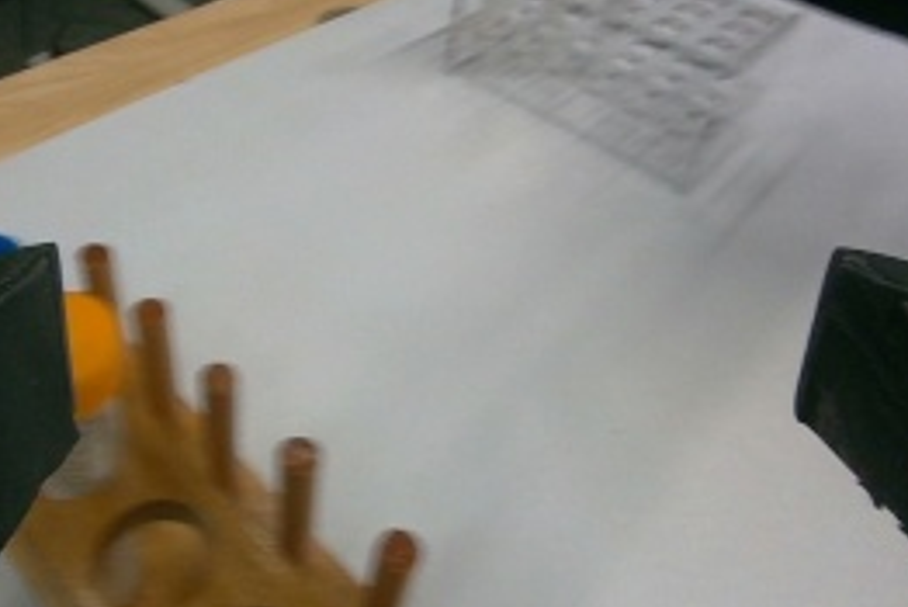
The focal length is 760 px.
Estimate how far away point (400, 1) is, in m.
0.506
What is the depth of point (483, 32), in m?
0.416
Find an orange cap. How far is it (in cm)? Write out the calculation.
Pixel: (95, 348)
Edge pixels: (92, 297), (103, 408)
Size in the image = √((103 - 92)² + (408 - 297)²) = 112 px
True size ≈ 1.9 cm
Depth = focal length × true size / size in the image = 760 × 1.9 / 112 = 12.9 cm
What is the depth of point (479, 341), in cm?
29.7
